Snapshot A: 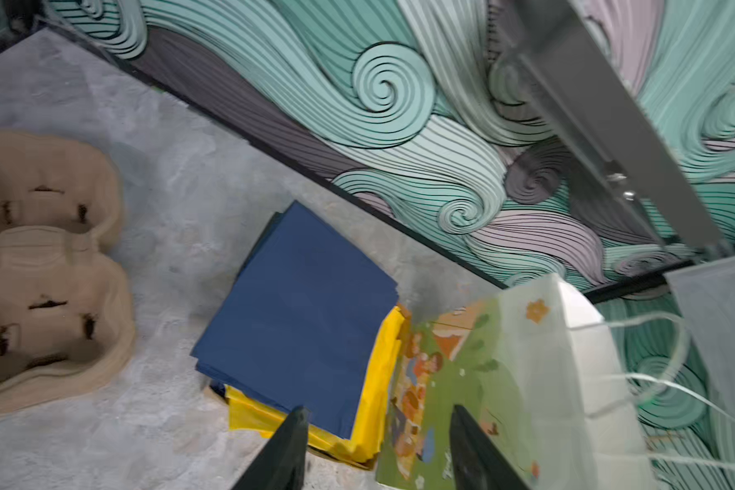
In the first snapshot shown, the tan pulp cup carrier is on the left.
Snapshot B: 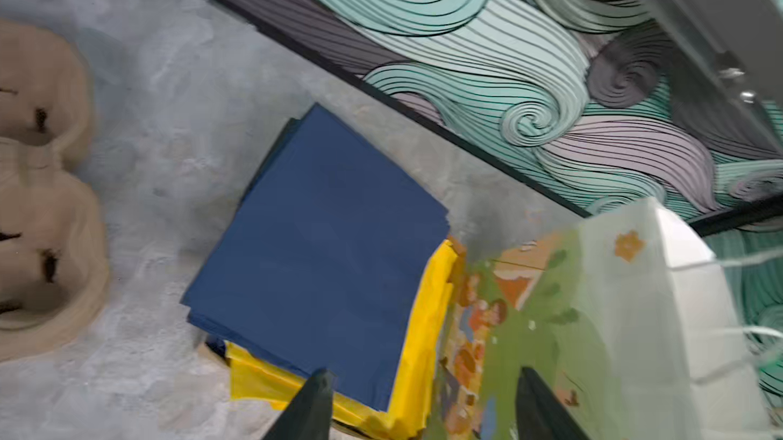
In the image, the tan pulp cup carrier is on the left.
